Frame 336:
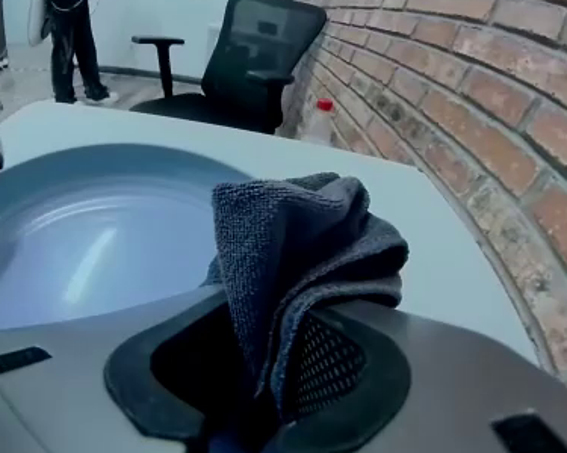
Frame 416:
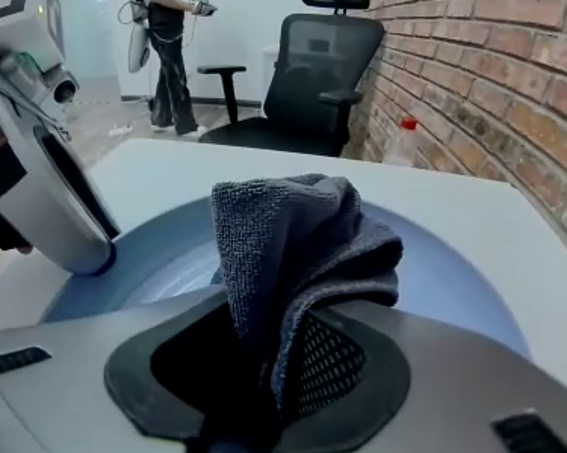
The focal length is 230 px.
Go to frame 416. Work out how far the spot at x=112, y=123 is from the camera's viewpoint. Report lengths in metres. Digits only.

1.838

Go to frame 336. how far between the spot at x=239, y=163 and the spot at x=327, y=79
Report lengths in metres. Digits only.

0.704

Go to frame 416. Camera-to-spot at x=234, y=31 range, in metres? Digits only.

1.666

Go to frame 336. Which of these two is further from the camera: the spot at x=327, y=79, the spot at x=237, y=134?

spot at x=327, y=79

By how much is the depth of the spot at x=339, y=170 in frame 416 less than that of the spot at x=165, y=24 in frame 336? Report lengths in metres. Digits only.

1.204

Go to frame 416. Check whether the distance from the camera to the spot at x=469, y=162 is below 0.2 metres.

no

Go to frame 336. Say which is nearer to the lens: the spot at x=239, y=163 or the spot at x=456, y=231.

spot at x=239, y=163

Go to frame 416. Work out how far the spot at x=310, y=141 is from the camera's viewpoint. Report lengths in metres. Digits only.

0.943

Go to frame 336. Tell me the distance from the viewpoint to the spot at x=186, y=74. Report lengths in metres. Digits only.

1.910

